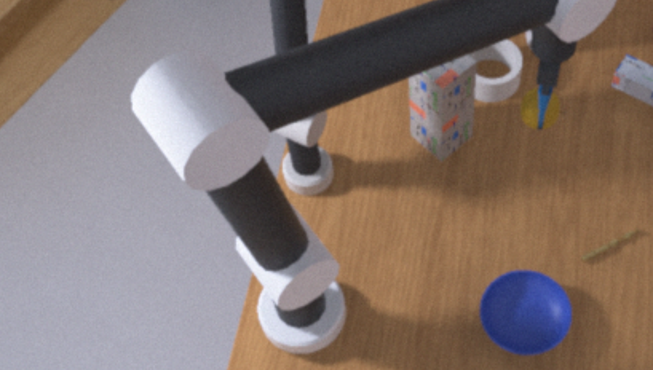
Could you figure out which of point (284,329) and point (201,184) is farther away? Point (284,329).
Camera distance of the bowl located at (526,313)? Around 140 cm.
Depth-wise, point (492,58) or the box located at (443,106): which comes first? The box located at (443,106), by the look of it.
